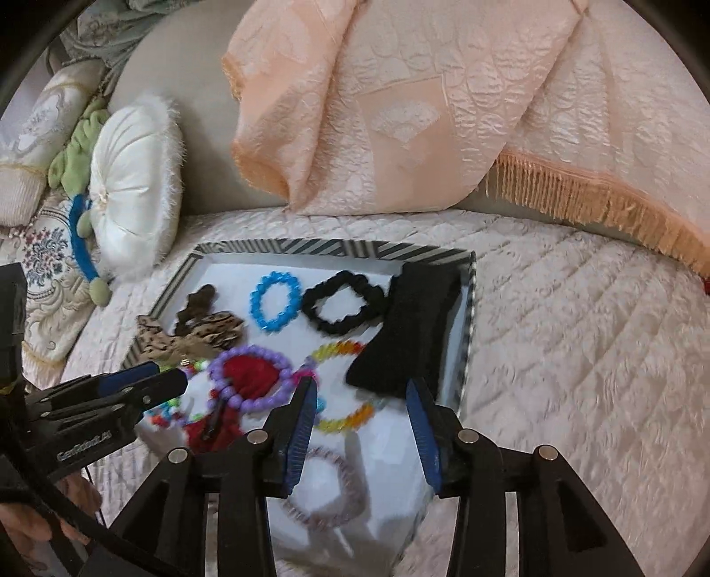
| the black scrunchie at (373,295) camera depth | 21.3 cm |
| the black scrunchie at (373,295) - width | 6.0 cm |
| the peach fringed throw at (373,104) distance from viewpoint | 21.1 cm |
